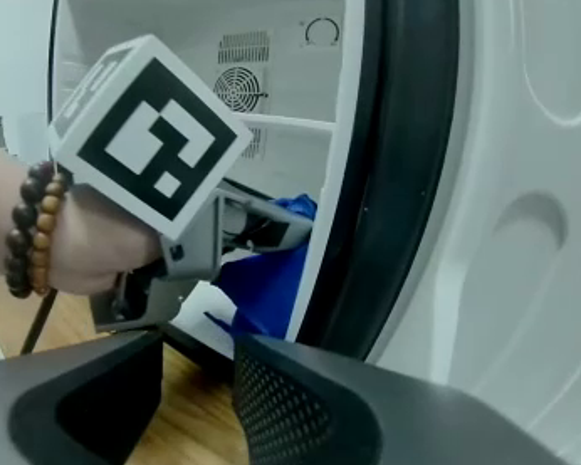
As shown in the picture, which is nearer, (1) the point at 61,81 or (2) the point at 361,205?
(2) the point at 361,205

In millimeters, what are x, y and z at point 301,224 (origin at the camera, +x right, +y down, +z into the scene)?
(8, -6, 197)

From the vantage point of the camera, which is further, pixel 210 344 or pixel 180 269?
pixel 210 344

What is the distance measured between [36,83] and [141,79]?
68.45 inches

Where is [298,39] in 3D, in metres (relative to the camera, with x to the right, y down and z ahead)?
(0.028, -0.268, 0.312)

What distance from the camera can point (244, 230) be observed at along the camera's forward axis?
16.1 cm

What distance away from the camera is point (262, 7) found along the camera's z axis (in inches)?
11.84

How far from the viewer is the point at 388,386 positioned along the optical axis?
0.066 m

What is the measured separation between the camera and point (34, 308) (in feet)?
0.717

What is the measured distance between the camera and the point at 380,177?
111mm

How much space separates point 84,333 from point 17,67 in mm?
1654

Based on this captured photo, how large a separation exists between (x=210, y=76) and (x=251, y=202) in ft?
1.086

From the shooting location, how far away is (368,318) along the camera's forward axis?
133mm

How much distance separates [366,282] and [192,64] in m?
0.435

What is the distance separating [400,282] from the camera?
0.404ft

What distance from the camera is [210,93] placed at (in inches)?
3.85

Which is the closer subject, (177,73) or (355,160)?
(177,73)
